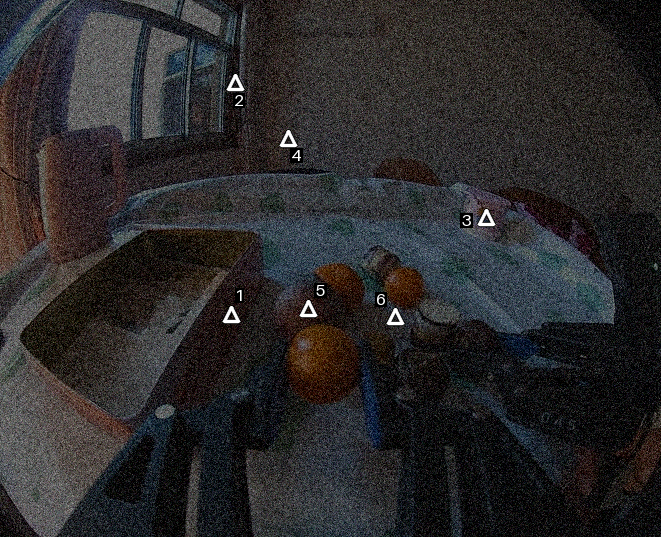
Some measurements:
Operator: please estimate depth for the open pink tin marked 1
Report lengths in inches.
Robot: Roughly 6.5 inches.
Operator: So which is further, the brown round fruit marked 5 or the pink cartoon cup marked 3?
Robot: The pink cartoon cup.
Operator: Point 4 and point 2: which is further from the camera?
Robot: Point 4.
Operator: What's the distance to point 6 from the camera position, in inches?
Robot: Roughly 8.1 inches.
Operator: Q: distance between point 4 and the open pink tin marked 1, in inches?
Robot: Roughly 102.1 inches.
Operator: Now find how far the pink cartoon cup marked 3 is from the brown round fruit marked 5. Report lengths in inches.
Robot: Roughly 16.7 inches.
